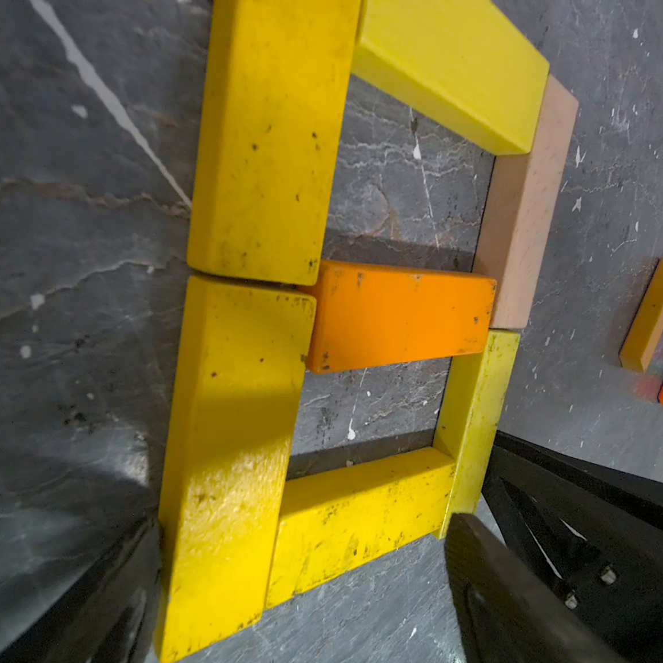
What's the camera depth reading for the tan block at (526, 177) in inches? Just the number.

5.6

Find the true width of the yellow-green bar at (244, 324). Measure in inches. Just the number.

1.2

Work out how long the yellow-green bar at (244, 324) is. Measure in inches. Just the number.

3.5

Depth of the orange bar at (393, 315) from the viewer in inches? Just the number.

4.6

